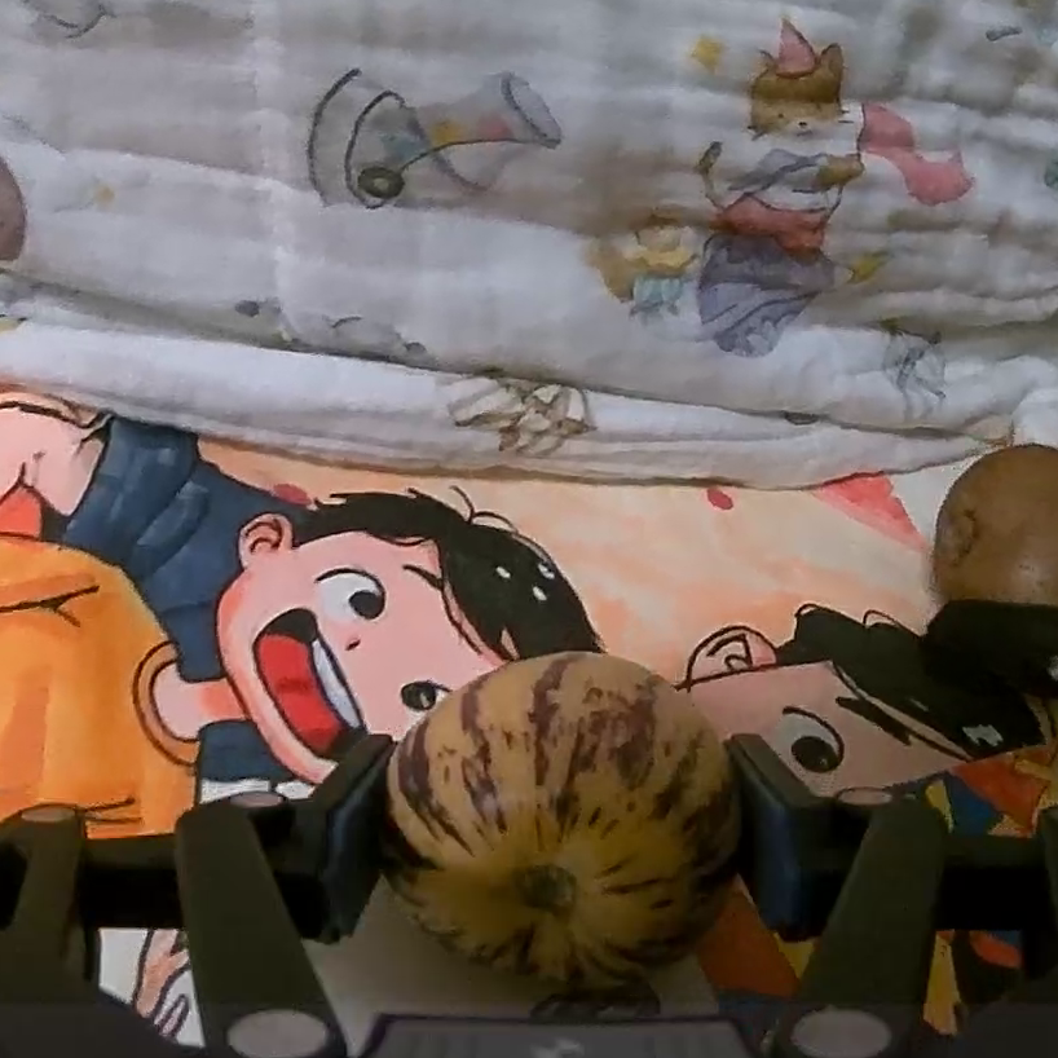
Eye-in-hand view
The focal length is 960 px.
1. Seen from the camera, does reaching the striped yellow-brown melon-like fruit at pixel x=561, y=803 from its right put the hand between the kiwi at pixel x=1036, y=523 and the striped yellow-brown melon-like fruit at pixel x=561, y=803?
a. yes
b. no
a
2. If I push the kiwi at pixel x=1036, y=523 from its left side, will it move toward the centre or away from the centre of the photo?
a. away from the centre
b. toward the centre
a
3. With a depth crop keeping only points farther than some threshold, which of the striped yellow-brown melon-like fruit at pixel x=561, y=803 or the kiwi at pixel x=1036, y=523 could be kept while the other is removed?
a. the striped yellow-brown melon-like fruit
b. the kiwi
b
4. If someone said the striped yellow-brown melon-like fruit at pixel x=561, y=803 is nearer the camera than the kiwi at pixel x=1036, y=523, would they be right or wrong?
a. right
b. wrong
a
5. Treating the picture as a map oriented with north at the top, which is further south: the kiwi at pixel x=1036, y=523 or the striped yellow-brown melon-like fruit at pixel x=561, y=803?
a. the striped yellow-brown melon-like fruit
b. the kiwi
a
